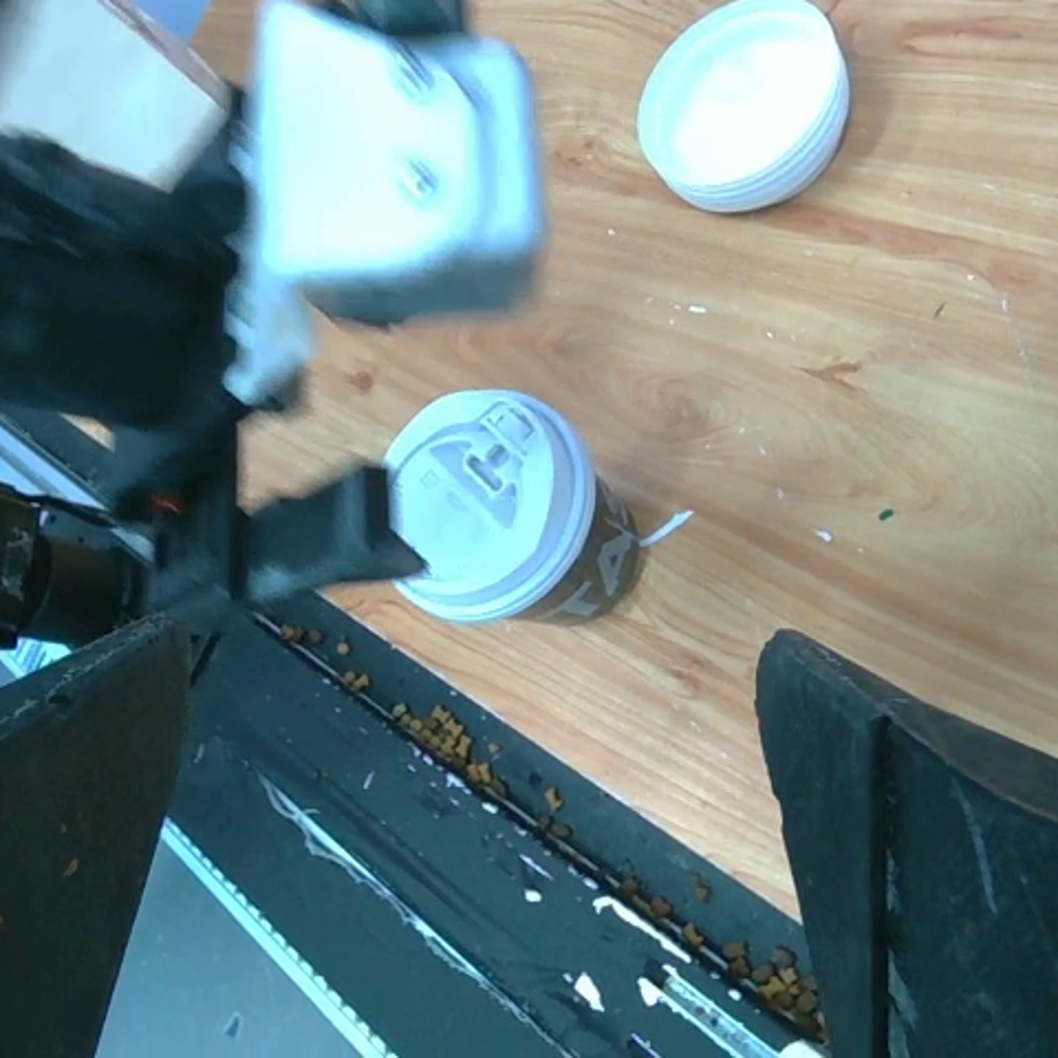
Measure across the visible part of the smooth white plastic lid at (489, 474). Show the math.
Actual size: about 8.3 cm
Edge pixels: (481, 391), (505, 615)
Size in pixels = sqrt((505 - 481)^2 + (615 - 391)^2) = 225 px
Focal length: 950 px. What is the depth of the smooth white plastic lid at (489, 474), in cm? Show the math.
Depth = focal length * actual size / size in pixels = 950 * 8.3 / 225 = 35.0 cm
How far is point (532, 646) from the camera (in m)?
0.440
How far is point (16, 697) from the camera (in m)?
0.108
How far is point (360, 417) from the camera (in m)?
0.536
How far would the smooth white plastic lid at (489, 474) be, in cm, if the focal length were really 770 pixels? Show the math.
Depth = focal length * actual size / size in pixels = 770 * 8.3 / 225 = 28.4 cm
